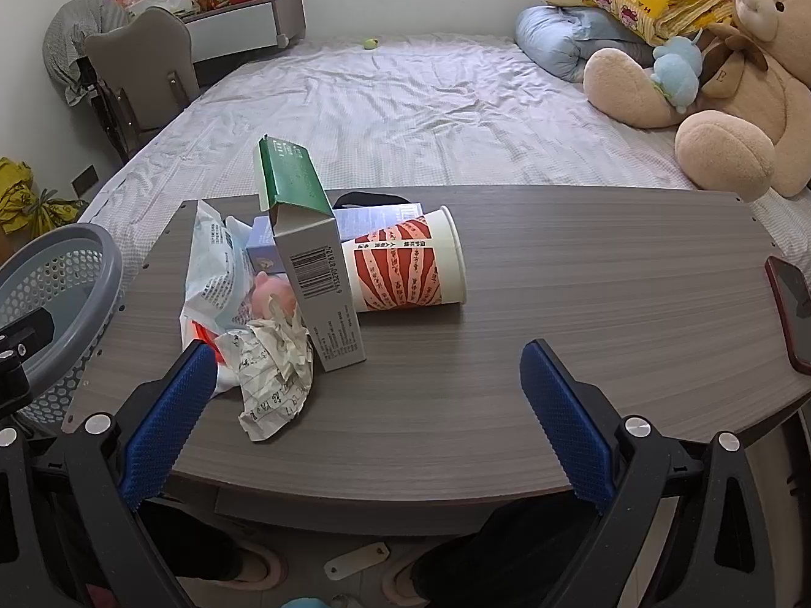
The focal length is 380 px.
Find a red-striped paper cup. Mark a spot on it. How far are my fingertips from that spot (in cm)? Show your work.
Where the fingertips would meet: pixel (371, 352), depth ~ 12.9 cm
Red-striped paper cup: pixel (407, 263), depth ~ 24.2 cm
Forward = object depth - fingertip depth = 24.2 - 12.9 = 11.3 cm
Right of the fingertips ~ 2.4 cm
Down from the fingertips ~ -2.7 cm
Distance = sqrt(forward**2 + right**2 + down**2) = sqrt(11.3**2 + 2.4**2 + (-2.7)**2) = 11.9 cm
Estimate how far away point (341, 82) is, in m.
1.026
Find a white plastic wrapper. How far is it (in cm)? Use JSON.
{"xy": [214, 272], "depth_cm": 25.4}
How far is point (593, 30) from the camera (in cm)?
87.8
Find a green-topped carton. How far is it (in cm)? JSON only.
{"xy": [315, 260], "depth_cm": 18.3}
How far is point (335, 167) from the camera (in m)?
0.642
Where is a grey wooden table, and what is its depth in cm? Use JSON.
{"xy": [582, 296], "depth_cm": 27.4}
